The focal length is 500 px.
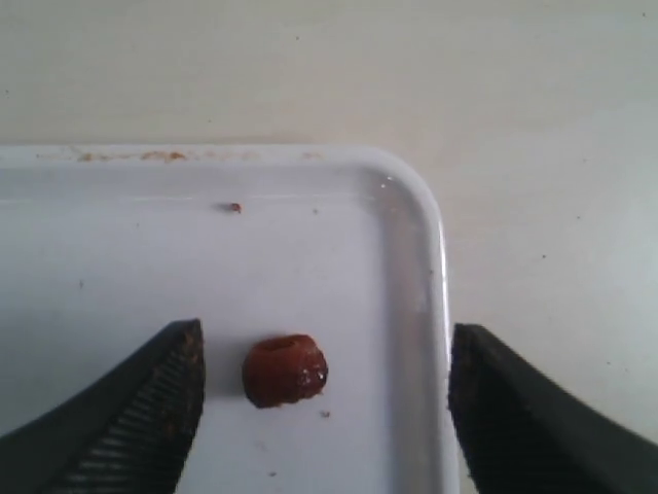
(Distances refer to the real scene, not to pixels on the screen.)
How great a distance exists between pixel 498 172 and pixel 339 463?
0.383 feet

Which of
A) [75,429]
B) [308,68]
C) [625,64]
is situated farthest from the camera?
[625,64]

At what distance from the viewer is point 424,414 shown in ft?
0.56

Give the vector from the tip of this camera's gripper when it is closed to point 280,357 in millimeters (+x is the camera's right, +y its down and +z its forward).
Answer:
(-16, 8, 31)

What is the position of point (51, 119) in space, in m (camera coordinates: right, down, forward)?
(-0.086, -0.032, 0.160)

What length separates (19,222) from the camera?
0.506 feet

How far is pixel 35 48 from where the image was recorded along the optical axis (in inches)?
6.31

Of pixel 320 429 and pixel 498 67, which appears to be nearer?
pixel 320 429

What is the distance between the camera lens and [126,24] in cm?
16.6

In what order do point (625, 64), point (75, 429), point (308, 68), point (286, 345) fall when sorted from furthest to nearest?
point (625, 64) → point (308, 68) → point (286, 345) → point (75, 429)

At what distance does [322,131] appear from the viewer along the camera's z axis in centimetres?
17.7

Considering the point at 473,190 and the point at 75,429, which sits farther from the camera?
the point at 473,190

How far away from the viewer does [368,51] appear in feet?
0.60

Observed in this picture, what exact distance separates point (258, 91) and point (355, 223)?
56mm

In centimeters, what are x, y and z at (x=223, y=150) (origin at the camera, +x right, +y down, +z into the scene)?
(-3.3, -2.3, 16.1)

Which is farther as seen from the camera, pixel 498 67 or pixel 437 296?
pixel 498 67

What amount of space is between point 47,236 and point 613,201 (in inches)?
7.90

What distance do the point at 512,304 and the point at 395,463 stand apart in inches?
2.75

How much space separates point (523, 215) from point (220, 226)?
11.1 cm

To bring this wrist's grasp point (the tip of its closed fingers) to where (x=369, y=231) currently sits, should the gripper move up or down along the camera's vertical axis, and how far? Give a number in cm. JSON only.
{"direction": "up", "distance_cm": 2.9}

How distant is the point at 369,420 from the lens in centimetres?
17.1

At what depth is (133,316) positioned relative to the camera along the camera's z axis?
15.9 cm

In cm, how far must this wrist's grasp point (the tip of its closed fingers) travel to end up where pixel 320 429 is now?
6.0

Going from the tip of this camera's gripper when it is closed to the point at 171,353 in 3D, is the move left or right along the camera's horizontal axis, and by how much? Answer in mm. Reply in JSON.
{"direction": "left", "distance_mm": 31}

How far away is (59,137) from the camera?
16.0 centimetres

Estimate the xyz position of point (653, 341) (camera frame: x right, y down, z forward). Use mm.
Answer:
(126, 45, 197)

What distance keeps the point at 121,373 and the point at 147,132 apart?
0.316 ft
